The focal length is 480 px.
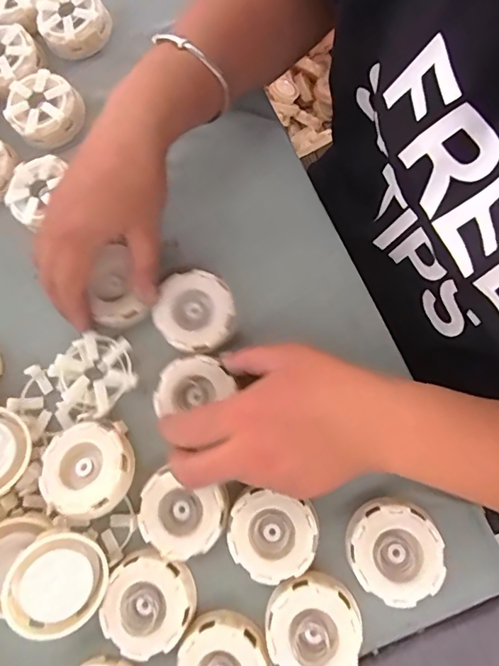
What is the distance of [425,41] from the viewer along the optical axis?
0.800 ft

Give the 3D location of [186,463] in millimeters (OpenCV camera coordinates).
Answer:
(-40, 82, 317)

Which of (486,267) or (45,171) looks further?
(45,171)

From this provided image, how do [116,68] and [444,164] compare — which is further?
[116,68]

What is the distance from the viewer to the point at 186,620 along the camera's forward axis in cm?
34.5

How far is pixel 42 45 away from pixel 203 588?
0.479 meters

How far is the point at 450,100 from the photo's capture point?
9.46 inches

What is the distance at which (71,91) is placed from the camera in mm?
396

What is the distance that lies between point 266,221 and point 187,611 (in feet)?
0.956

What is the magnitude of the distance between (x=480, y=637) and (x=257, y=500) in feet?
0.549

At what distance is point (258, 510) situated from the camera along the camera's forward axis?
0.346 meters

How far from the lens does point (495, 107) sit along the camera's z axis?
0.231 meters

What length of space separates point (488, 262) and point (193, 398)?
0.717 feet

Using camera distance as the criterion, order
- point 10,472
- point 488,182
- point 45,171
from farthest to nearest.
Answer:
1. point 45,171
2. point 10,472
3. point 488,182

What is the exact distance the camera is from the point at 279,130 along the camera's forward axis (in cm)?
39.6

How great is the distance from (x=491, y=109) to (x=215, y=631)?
0.356 metres

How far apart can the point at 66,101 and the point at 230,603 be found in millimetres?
415

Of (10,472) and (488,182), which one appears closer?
(488,182)

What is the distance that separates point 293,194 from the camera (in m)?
0.404

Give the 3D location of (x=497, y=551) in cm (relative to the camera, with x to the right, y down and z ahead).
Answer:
(17.2, 15.0, 35.4)

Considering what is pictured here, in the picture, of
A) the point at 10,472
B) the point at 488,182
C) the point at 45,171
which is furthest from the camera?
the point at 45,171

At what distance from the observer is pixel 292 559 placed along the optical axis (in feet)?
1.114

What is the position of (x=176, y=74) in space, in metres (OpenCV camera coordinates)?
(-0.050, -0.177, 0.314)
